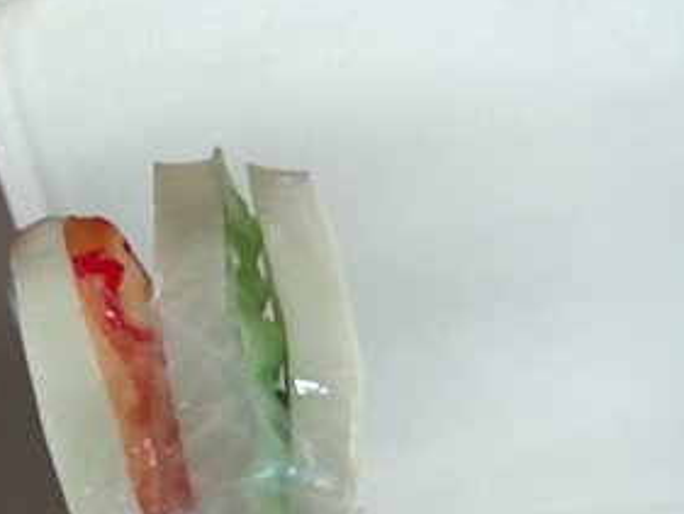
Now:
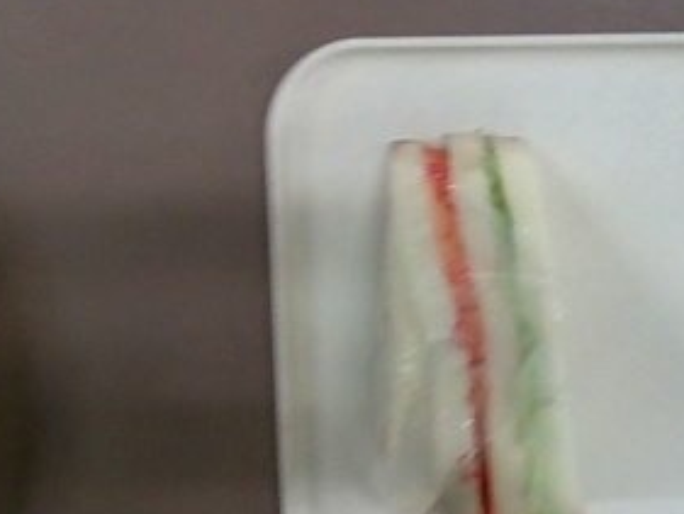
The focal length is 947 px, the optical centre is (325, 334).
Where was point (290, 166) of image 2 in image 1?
[7, 117]
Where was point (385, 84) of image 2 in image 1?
[76, 11]
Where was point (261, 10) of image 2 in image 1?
out of view
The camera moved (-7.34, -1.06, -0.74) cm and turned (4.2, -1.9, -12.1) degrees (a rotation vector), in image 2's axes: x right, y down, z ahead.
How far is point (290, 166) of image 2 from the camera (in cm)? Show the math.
Match in image 1: (7, 117)
Lens distortion: small
Without the rotation = (7, 117) rotated by (-4.2, 1.9, 12.1) degrees = (90, 134)
Shift in x = 90 - 290 = -200 px
Pixels from centre = 90 - 325 = -235 px
Depth = (focal length · move right - pixels from centre · move ahead) / shift = (947 · (-7.34) - (-235) · (-0.74)) / (-200) = (-6950.98 - 173.9) / (-200) = -7124.88 / (-200) = 35.6 cm
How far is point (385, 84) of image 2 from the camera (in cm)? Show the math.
Match in image 1: (76, 11)
Lens distortion: small
Without the rotation = (76, 11) rotated by (-4.2, 1.9, 12.1) degrees = (178, 48)
Shift in x = 178 - 385 = -207 px
Pixels from centre = 178 - 325 = -147 px
Depth = (focal length · move right - pixels from centre · move ahead) / shift = (947 · (-7.34) - (-147) · (-0.74)) / (-207) = (-6950.98 - 108.78) / (-207) = -7059.76 / (-207) = 34.1 cm
